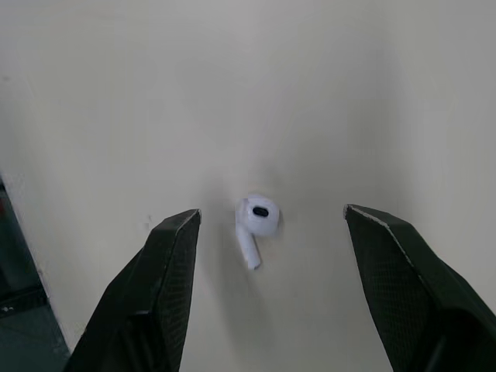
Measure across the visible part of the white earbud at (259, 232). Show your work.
True span: about 1.7 cm
Edge pixels: (235, 232), (275, 232)
Span in pixels = 275 - 235 = 40 px
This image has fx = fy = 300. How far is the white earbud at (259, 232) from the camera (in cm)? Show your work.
Distance = focal length * true span / span in pixels = 300 * 1.7 / 40 = 12.8 cm
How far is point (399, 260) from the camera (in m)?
0.068
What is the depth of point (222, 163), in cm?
12.8
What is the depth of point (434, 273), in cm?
6.2
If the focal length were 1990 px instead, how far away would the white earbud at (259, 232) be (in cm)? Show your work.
Distance = focal length * true span / span in pixels = 1990 * 1.7 / 40 = 84.6 cm
